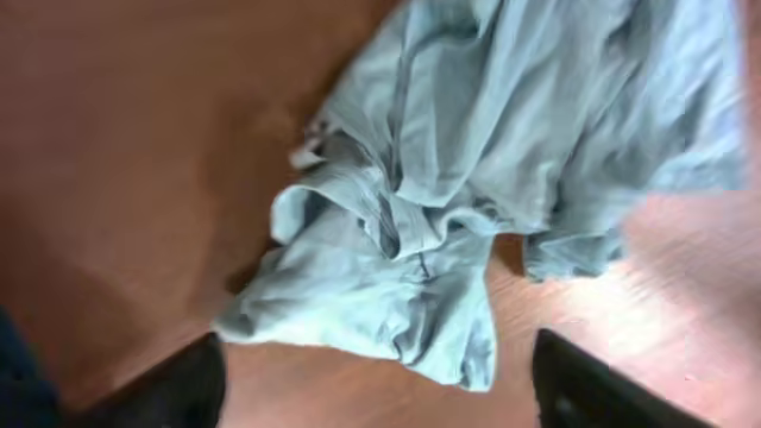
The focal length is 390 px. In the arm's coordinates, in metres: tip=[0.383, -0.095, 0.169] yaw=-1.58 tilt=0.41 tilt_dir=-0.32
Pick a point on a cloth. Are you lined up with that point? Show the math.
Cloth: at (519, 112)
Spot straight below the gripper: (348, 250)
Error right in the picture ≈ 0.120 m
Error up in the picture ≈ 0.095 m
Picture right, in the arm's axes = (cos(yaw), sin(yaw)) = (cos(-1.58), sin(-1.58)) = (-0.009, -1.000)
Picture up, in the arm's axes = (-sin(yaw), cos(yaw)) = (1.000, -0.009)
Move = error right * picture right + error up * picture up = 0.120 * (-0.009, -1.000) + 0.095 * (1.000, -0.009) = (0.094, -0.121) m
New position = tip + move = (0.383, -0.095) + (0.094, -0.121) = (0.477, -0.216) m
Distance to move = sqrt(0.094^2 + (-0.121)^2) = 0.153 m
Lined up (within 0.02 m)? 0.153 >= 0.02, so no
